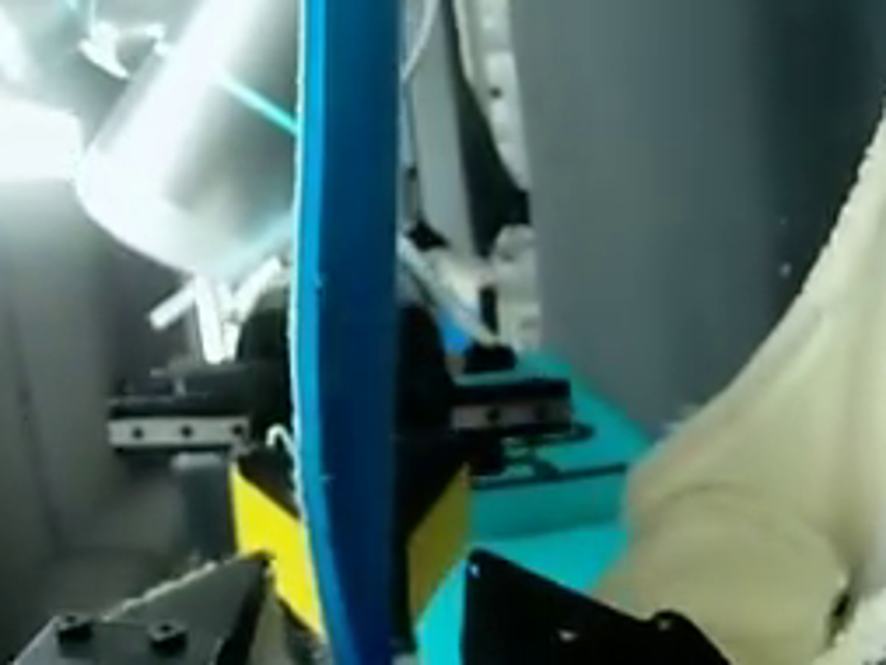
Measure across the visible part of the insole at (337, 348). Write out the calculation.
Physical size ≈ 1.2 cm
Edges: (291, 349), (396, 347)
Size in the image = √((396 - 291)² + (349 - 347)²) = 105 px
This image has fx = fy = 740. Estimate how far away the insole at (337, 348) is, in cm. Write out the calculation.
Depth = focal length × physical size / size in the image = 740 × 1.2 / 105 = 8.5 cm
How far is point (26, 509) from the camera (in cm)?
379.3
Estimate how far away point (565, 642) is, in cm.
8.3
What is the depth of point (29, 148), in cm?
277.4
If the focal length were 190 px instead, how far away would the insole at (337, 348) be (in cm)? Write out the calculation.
Depth = focal length × physical size / size in the image = 190 × 1.2 / 105 = 2.2 cm
